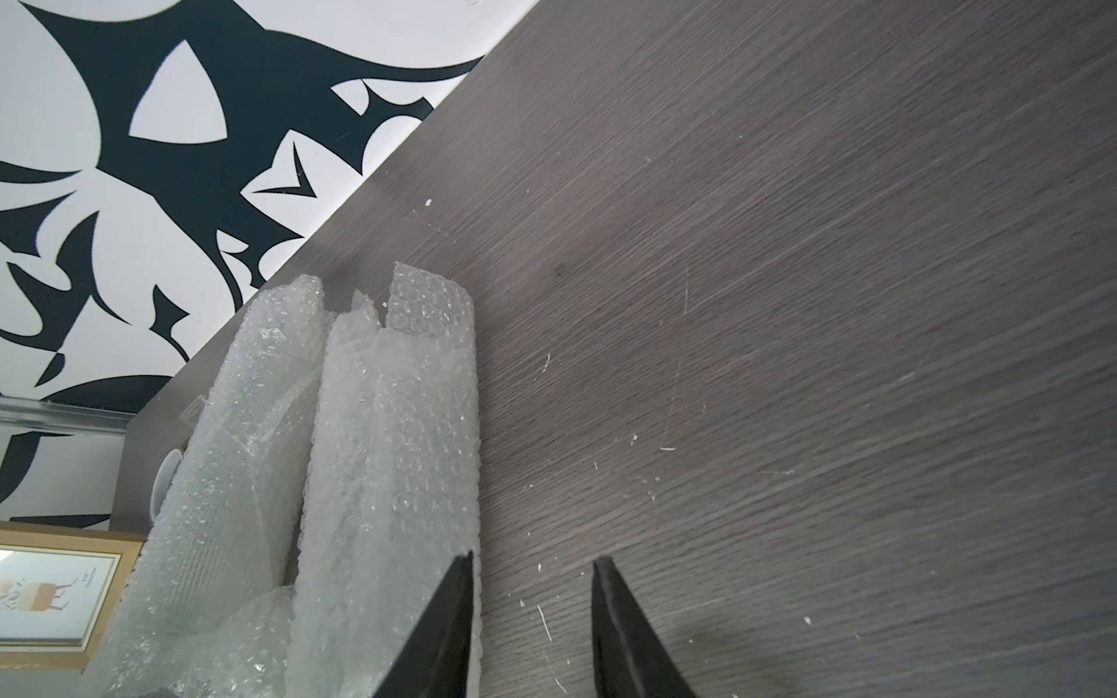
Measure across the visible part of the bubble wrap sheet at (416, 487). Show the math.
True size ≈ 9.9 cm
Opposite edges: (308, 476), (477, 494)
Size in the image = √((477 - 308)² + (494 - 476)²) = 170 px
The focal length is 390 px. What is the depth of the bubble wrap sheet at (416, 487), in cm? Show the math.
Depth = focal length × true size / size in the image = 390 × 9.9 / 170 = 22.7 cm
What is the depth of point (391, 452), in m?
0.218
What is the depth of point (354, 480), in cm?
21.7
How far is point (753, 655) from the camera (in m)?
0.160
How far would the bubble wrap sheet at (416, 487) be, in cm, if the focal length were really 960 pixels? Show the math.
Depth = focal length × true size / size in the image = 960 × 9.9 / 170 = 55.9 cm
